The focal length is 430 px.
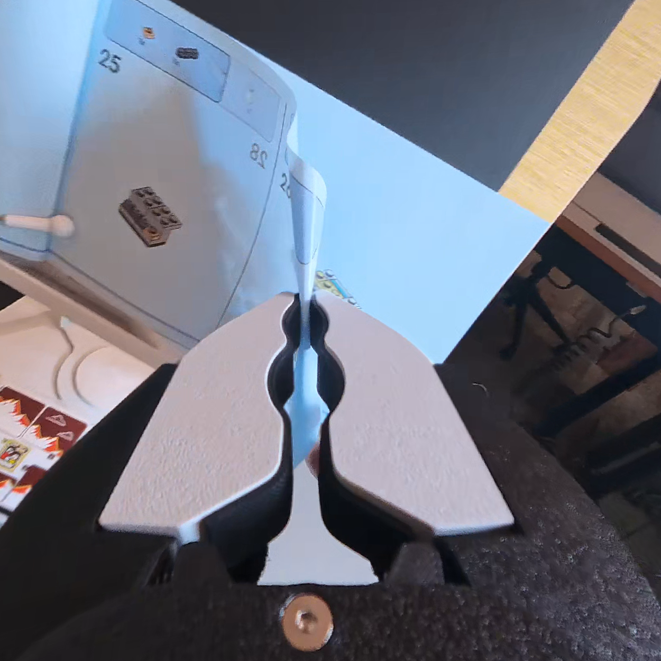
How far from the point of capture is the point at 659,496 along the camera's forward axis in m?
1.757

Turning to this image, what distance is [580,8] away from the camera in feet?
0.416

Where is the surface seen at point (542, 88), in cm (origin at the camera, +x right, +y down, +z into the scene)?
(6.5, -7.5, 13.5)

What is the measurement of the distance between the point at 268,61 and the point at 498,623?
168 millimetres

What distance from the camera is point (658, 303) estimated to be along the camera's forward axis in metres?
1.161

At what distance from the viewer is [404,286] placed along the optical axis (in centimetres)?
16.3

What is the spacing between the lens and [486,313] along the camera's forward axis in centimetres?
212.0

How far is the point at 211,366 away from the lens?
9.4cm

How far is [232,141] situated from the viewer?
160 millimetres

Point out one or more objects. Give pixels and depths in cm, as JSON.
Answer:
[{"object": "pale blue instruction booklet", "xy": [140, 156], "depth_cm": 17.0}, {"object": "sticker sheet", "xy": [3, 452], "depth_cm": 27.8}]

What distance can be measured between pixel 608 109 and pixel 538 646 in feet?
0.477

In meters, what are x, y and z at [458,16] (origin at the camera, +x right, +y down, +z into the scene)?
(0.039, -0.098, 0.133)

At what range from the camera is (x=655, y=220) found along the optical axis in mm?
1584
